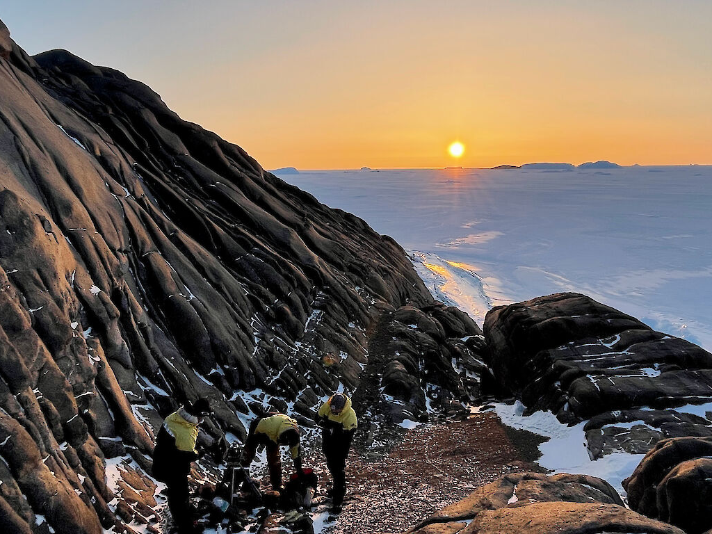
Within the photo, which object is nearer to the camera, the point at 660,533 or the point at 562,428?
the point at 660,533

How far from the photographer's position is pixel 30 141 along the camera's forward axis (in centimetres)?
1571

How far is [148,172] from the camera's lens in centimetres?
2397

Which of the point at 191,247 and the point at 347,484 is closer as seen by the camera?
the point at 347,484

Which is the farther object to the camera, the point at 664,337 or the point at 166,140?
the point at 166,140

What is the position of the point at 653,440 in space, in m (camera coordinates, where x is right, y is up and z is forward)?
(7.24, -4.21, 14.36)

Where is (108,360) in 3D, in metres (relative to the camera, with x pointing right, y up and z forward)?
(-5.13, -1.96, 13.12)

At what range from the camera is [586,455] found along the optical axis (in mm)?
14599

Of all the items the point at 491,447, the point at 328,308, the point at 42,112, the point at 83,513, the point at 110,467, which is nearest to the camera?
the point at 83,513

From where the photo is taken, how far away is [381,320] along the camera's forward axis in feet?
93.1

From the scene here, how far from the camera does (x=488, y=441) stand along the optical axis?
54.5ft

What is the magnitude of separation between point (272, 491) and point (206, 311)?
22.7 ft

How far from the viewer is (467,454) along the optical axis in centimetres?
1546

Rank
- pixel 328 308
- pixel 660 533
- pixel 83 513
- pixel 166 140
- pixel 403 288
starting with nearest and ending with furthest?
pixel 660 533 → pixel 83 513 → pixel 328 308 → pixel 166 140 → pixel 403 288

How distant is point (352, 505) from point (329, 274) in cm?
1689

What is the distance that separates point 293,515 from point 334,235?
86.4 feet

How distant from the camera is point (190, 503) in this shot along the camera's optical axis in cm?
1091

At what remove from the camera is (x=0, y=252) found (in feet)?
36.8

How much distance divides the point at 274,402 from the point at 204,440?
11.0ft

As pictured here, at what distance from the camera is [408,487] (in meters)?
12.6

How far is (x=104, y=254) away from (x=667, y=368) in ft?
52.2

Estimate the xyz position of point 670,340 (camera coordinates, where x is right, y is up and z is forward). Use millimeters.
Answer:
(10201, -2376, 19141)

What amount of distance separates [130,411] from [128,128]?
63.5 feet
